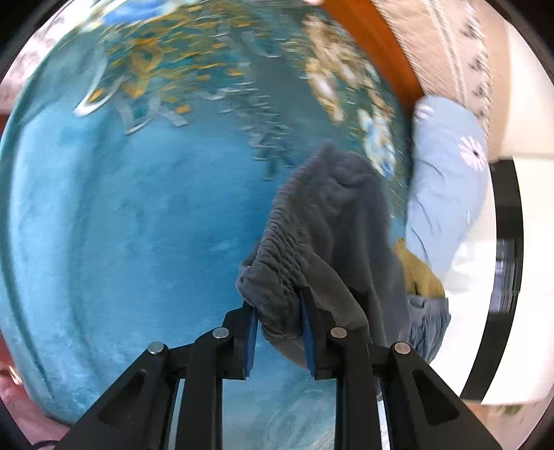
Work out how far the surface at x=131, y=274 is from the camera's viewpoint. Report lengths in centimeters. No need to be exact.
12
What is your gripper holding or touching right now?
A dark grey garment
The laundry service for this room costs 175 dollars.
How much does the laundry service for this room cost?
175 dollars
Estimate the real-world distance between the mustard cloth at pixel x=419, y=273 and the light blue flowered pillow at pixel x=446, y=179. Report lengths in centimeters. No need to be exact.
35
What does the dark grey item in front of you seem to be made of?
Soft fabric
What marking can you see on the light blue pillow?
It has a pale, daisy-like flower on it.
Is the dark grey garment at pixel x=325, y=221 more remote from the camera than the mustard cloth at pixel x=419, y=273?
no
